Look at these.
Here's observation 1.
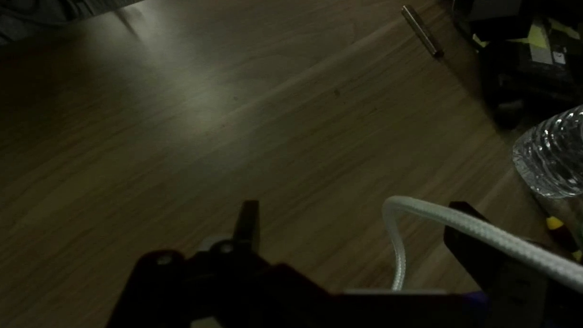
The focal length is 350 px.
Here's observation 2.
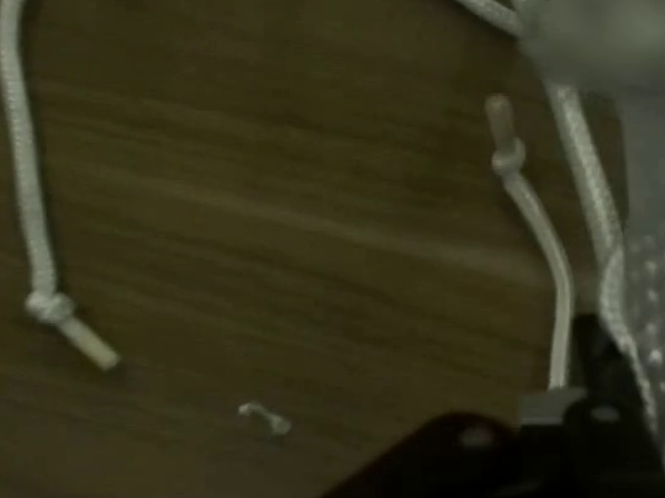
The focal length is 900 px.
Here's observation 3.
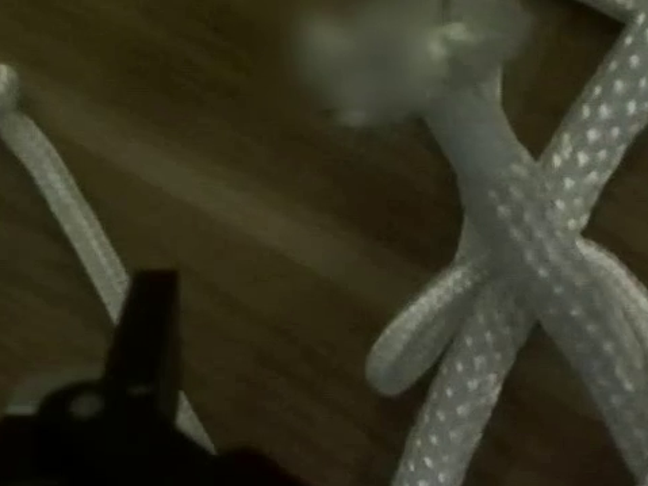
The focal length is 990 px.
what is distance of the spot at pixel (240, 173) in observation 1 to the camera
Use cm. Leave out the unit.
23.6
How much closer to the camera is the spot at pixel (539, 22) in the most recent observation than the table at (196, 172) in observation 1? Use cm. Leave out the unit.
3.3
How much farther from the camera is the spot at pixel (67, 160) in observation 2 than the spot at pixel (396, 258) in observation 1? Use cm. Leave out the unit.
5.1
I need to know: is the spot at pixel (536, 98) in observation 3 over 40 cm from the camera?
No
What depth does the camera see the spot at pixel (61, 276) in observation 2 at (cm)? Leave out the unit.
29.7
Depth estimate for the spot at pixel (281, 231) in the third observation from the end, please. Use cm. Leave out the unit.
22.9
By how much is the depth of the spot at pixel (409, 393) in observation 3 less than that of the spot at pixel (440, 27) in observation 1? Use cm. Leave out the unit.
13.7
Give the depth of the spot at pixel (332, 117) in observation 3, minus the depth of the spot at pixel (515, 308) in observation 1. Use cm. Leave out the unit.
11.9
